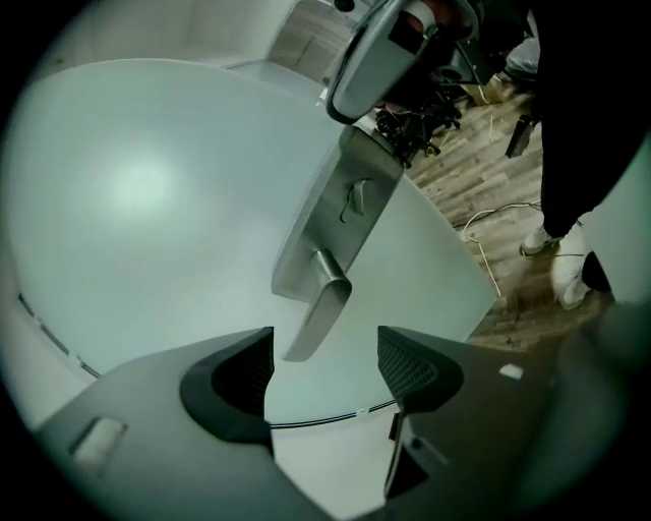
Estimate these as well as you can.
> Estimate how far from the lens the point at (441,181) is. A rough figure will do.
107 centimeters
> Give me the range from the camera to the point at (356,139). A rough figure will do.
12 centimeters
> How far off is the point at (425,181) from whoever took this picture? A rough figure will do.
122 centimeters
> Estimate the distance from the camera to the point at (454,192). A rough figure will do.
97 centimeters
> Is the camera more than 70 centimeters away from the point at (410,175)? Write 1 for yes and 0 for no.
1
> In terms of distance to the camera, which is greater: the point at (451,157) or the point at (374,188)?
The point at (451,157)
